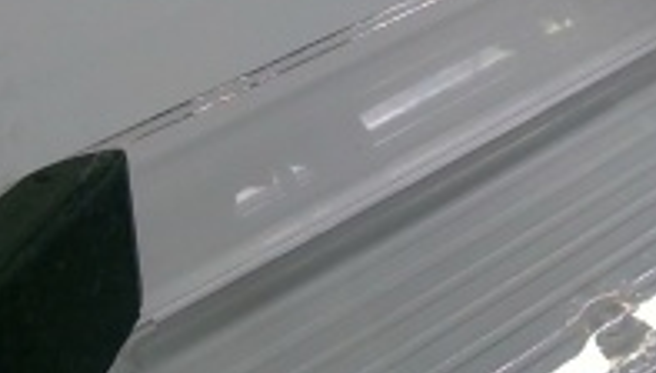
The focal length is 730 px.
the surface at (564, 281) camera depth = 21.4 centimetres.
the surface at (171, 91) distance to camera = 28.1 centimetres.
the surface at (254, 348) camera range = 21.8 centimetres.
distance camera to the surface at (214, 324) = 22.4 centimetres.
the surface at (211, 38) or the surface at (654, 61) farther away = The surface at (211, 38).
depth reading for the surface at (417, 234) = 23.1 centimetres.
